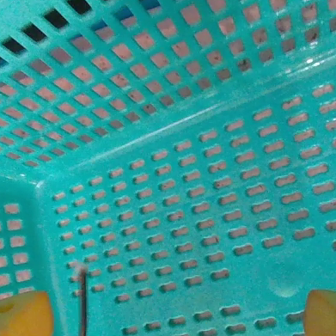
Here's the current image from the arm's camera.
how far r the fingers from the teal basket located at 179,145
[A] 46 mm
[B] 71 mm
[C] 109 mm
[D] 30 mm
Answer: [C] 109 mm
